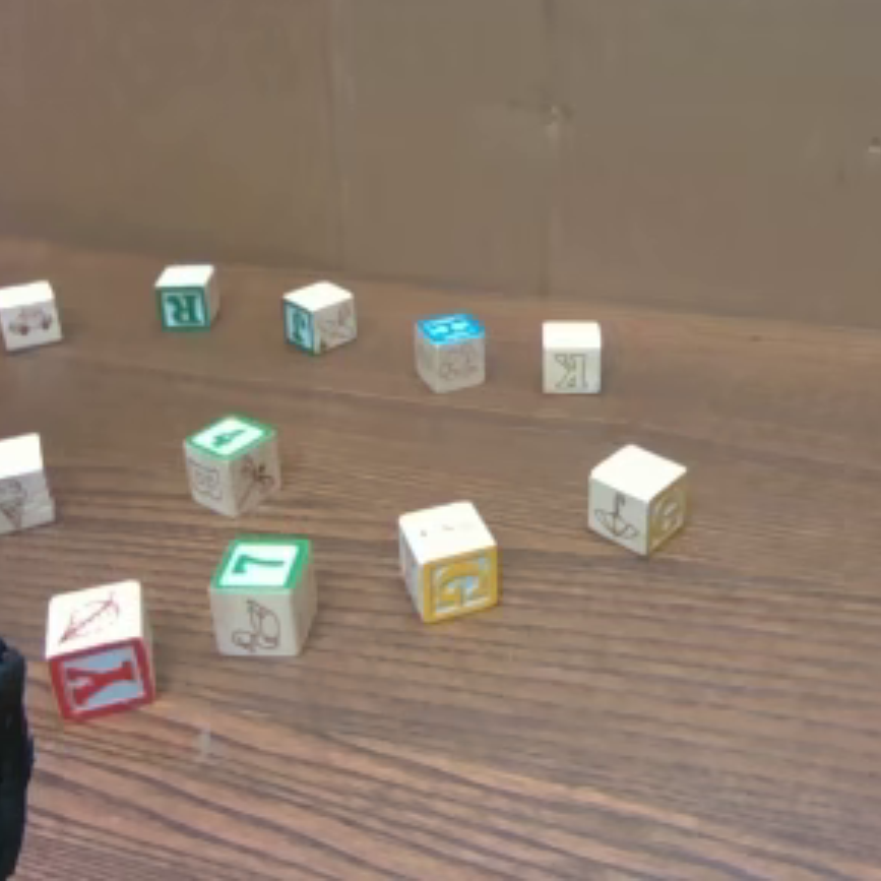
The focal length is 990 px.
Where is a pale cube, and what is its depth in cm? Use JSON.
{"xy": [263, 580], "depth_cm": 34.4}
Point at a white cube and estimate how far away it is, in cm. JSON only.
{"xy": [635, 498], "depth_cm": 39.5}
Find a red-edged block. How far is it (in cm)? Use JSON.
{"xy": [102, 684], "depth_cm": 32.2}
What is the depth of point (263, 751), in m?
0.31
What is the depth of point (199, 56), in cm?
65.6
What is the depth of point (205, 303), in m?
0.59
